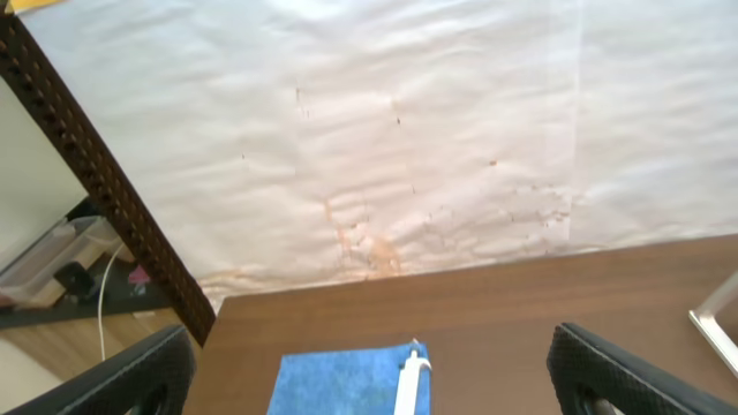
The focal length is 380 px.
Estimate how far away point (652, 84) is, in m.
0.610
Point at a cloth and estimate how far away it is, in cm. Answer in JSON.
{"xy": [336, 380], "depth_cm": 69.1}
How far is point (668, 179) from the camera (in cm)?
70.0
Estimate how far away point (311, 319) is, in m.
0.826
